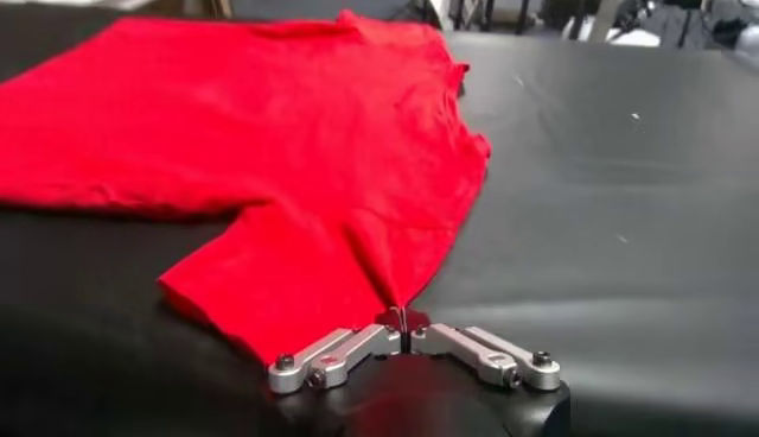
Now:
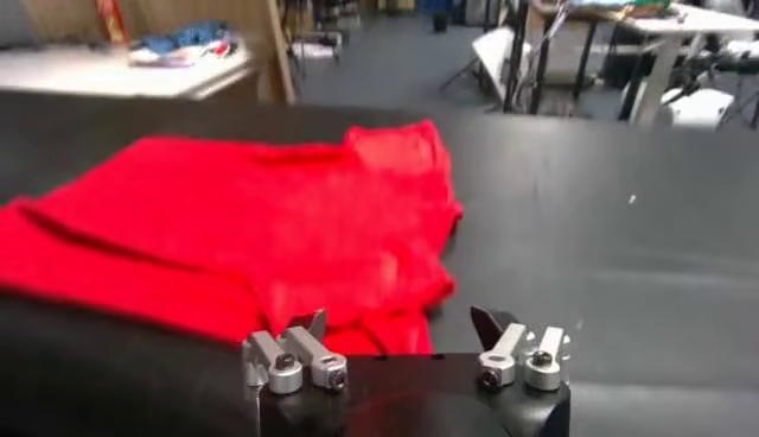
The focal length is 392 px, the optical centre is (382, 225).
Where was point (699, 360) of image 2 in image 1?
[738, 264]
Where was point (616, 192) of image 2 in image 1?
[617, 108]
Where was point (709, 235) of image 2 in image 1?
[715, 147]
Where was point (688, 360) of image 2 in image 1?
[729, 265]
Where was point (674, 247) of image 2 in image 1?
[686, 159]
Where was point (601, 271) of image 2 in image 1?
[624, 184]
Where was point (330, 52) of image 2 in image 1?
out of view
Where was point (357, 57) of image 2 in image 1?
out of view
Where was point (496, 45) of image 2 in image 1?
out of view
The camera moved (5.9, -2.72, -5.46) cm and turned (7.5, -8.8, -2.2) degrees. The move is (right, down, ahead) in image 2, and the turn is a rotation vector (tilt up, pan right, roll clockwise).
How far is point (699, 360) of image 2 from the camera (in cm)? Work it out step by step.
Same point in image 1: (738, 264)
Lens distortion: small
Without the rotation = (738, 264) rotated by (-7.5, 8.8, 2.2) degrees = (876, 347)
Parallax in x = 876 − 699 = 177 px
Pixels from centre = 876 − 382 = 494 px
Depth = (focal length × move right − pixels from centre × move ahead) ÷ parallax = (392 × 5.9 − 494 × (-5.46)) ÷ 177 = (2312.8 − (-2697.24)) ÷ 177 = 5010.04 ÷ 177 = 28.3 cm
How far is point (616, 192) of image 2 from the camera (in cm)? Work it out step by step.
Same point in image 1: (617, 108)
Lens distortion: small
Without the rotation = (617, 108) rotated by (-7.5, 8.8, 2.2) degrees = (703, 163)
Parallax in x = 703 − 616 = 87 px
Pixels from centre = 703 − 382 = 321 px
Depth = (focal length × move right − pixels from centre × move ahead) ÷ parallax = (392 × 5.9 − 321 × (-5.46)) ÷ 87 = (2312.8 − (-1752.66)) ÷ 87 = 4065.46 ÷ 87 = 46.7 cm
